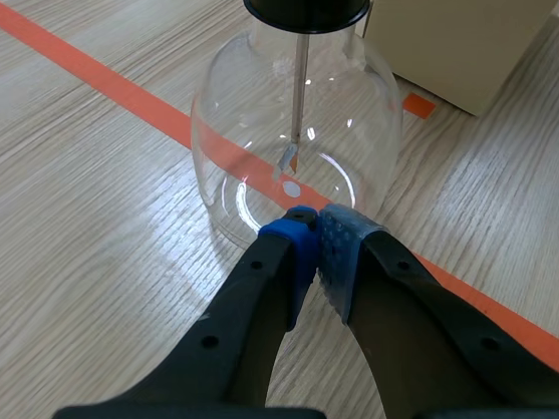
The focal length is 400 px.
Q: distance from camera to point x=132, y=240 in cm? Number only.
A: 20.0
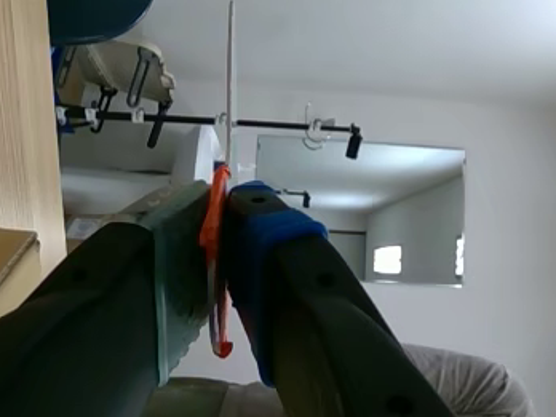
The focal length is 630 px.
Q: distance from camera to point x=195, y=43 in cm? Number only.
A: 219.7
